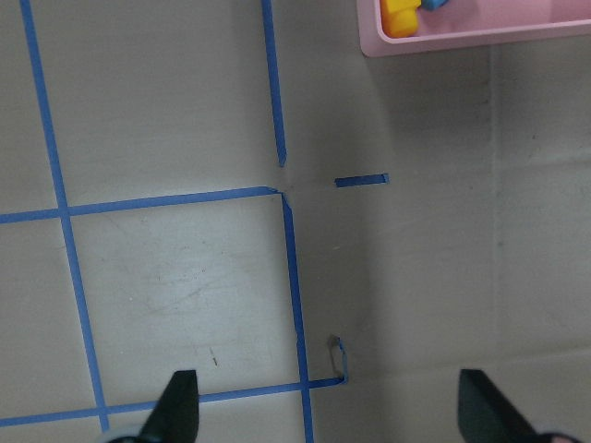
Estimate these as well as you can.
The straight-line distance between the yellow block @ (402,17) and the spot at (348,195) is 7.3 in.
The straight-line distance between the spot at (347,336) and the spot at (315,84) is 11.5 in.
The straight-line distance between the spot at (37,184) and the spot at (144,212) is 4.5 in.
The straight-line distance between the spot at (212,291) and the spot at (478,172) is 13.1 in.
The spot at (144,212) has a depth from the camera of 18.5 in.
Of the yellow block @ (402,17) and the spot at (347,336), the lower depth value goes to the yellow block @ (402,17).
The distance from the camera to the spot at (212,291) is 19.3 in.
